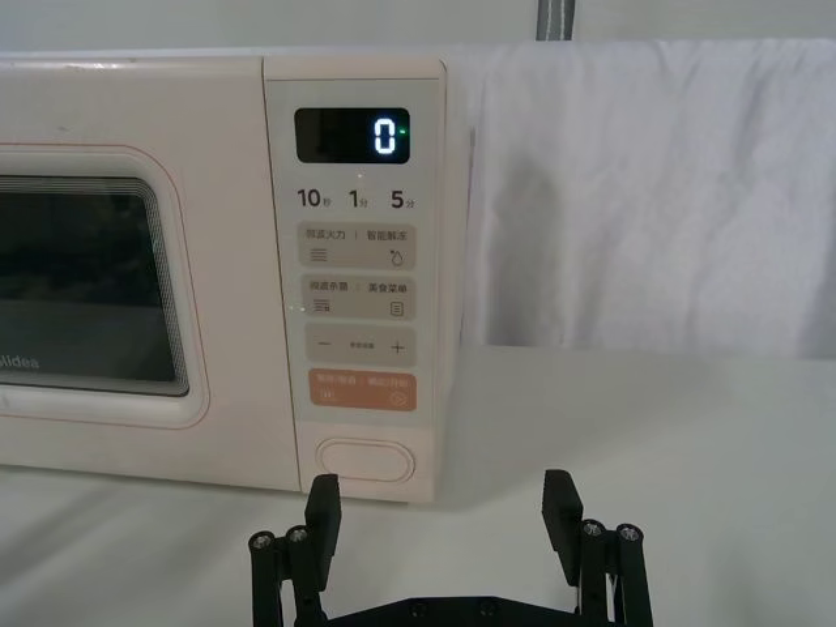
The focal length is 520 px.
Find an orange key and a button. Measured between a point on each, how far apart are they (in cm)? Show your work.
Orange key: pixel (363, 389), depth: about 27.9 cm
Button: pixel (363, 463), depth: about 29.7 cm
Offset in the image plane: about 4.5 cm
Depth offset = 29.7 - 27.9 = 1.8 cm
Total distance = sqrt(offset in the image plane^2 + depth offset^2) = sqrt(4.5^2 + 1.8^2) = 4.8 cm
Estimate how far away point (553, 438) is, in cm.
39.2
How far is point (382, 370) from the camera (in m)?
0.273
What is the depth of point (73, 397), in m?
0.309
